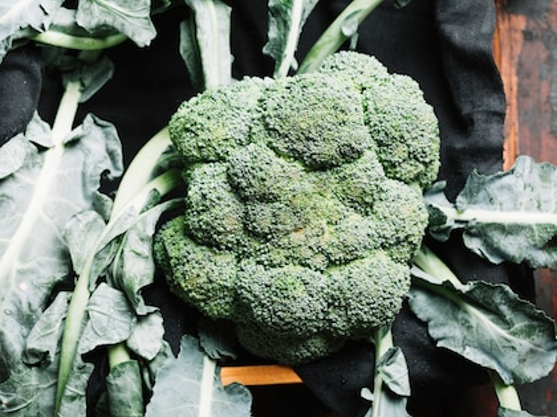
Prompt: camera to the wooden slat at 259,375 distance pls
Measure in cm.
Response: The wooden slat at 259,375 sits about 92.0 cm away.

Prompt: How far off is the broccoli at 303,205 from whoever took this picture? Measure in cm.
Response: Maybe 88.5 cm.

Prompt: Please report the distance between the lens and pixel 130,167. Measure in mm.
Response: About 930 mm from the camera.

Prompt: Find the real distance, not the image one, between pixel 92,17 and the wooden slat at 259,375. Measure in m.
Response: Somewhere around 0.235 m.

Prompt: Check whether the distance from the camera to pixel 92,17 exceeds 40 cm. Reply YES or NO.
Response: YES

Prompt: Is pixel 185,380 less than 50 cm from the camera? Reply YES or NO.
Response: NO

